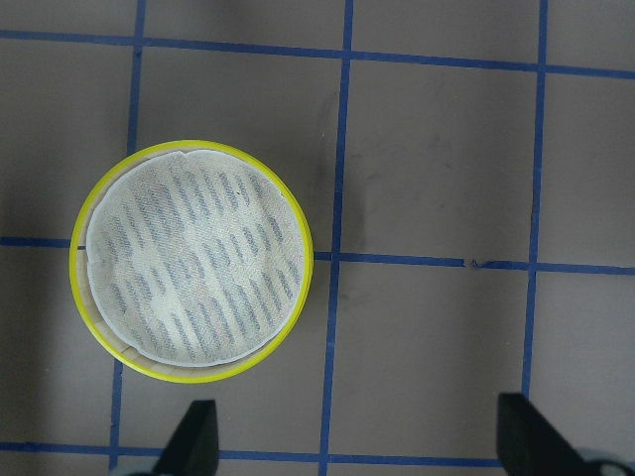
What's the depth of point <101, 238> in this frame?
43.9 cm
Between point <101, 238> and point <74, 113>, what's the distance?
18.5 cm
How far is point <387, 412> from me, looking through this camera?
54.4 cm
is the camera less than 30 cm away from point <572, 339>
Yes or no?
no
